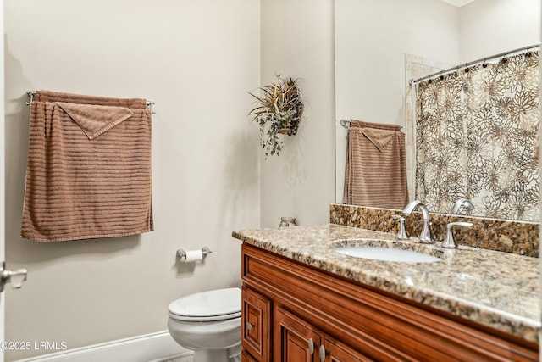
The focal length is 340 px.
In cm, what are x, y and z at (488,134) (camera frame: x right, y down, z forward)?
(76, -16, 118)

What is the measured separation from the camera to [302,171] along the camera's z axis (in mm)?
2068

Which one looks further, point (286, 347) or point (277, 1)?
point (277, 1)

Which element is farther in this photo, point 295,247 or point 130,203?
point 130,203

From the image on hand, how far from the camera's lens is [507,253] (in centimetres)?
108

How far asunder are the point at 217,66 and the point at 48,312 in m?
1.86

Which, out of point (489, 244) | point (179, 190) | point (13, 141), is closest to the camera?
point (489, 244)

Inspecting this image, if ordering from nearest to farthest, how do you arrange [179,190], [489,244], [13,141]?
[489,244], [13,141], [179,190]

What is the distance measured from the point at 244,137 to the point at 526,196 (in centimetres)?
180

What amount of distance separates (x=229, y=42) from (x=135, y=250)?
1.59 meters

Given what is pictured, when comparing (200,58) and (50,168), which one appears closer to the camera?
(50,168)

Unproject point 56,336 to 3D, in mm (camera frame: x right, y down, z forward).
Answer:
(-1228, 887, 1925)

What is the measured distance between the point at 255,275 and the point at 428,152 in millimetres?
884

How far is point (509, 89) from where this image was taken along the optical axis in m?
1.13

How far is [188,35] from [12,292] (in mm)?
1879

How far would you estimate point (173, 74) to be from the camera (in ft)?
7.42

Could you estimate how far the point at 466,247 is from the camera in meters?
1.17

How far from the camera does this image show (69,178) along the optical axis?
191 centimetres

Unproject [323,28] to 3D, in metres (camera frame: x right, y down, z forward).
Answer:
(0.30, -0.86, 1.90)

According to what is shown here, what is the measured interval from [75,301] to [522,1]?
2.51 m

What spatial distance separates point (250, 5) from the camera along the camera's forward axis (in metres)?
2.54

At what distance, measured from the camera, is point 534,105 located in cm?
105

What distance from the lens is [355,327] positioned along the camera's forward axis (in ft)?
2.98
